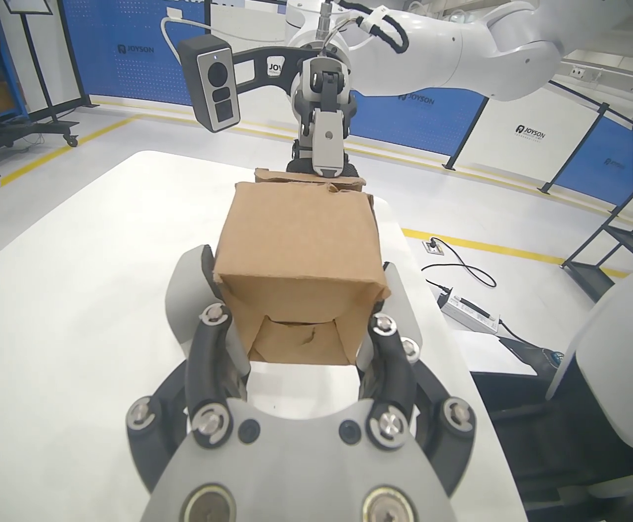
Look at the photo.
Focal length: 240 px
Euclidean the carton at (296, 238)–the point at (538, 269) (inches): 87.7
the point at (332, 16) behind the point at (297, 243) (depth) (inches): 4.2
more distant of the carton at (296, 238) / the point at (76, 250): point at (76, 250)
the point at (479, 176) depth value (inches): 110.9
depth at the point at (395, 155) (inches): 112.6
